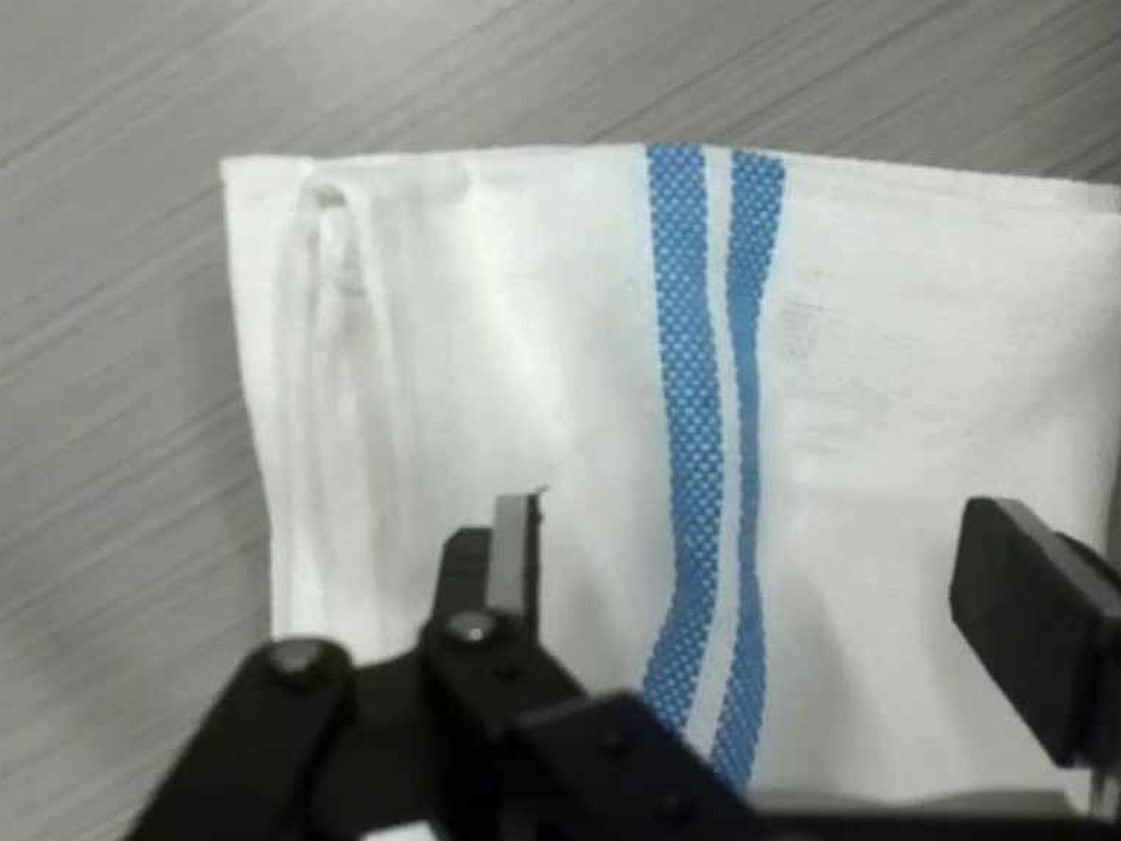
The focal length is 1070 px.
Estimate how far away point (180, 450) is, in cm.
22.0
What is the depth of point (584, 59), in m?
0.203
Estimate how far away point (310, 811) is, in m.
0.099
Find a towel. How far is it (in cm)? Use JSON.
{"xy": [767, 348], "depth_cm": 18.6}
